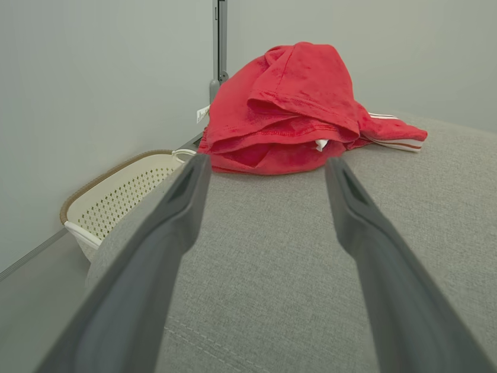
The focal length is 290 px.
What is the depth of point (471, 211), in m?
0.30
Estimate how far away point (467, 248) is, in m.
0.26
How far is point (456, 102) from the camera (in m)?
0.80
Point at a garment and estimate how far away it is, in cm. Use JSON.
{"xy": [288, 112], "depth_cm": 30.8}
